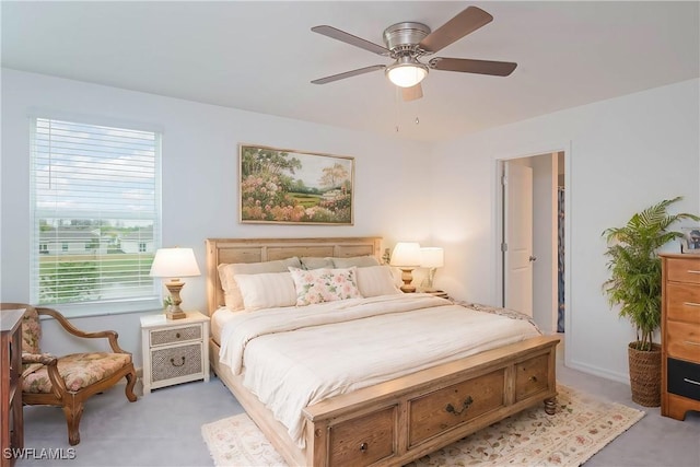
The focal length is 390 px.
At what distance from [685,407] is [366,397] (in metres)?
2.40

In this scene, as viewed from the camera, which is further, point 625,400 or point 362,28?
point 625,400

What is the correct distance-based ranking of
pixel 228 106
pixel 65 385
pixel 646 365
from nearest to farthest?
1. pixel 65 385
2. pixel 646 365
3. pixel 228 106

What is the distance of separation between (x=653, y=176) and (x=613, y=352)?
61.4 inches

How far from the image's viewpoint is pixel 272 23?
7.18 feet

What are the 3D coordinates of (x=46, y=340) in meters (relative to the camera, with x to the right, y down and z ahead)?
(-2.33, 0.82, 2.99)

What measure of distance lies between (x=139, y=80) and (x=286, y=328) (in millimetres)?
2247

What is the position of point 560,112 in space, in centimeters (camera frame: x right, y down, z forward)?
(204, -118, 378)

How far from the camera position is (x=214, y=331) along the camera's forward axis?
3.38 metres

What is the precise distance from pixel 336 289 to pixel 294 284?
370 millimetres

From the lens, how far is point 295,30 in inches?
89.1

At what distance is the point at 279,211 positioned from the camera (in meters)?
4.02

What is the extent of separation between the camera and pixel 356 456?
188 cm

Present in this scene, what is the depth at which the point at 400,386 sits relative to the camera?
2.00m

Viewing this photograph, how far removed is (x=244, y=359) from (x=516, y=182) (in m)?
3.64

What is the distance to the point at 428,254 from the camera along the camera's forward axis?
4543mm

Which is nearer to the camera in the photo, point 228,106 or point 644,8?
point 644,8

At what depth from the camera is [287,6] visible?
6.61 ft

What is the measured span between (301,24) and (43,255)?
8.58 ft

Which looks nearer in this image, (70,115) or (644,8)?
(644,8)

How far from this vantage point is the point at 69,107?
306 cm

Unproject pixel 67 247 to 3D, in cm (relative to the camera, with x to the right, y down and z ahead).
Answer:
(-225, 11, 309)

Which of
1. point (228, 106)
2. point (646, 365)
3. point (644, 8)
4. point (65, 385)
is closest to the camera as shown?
point (644, 8)
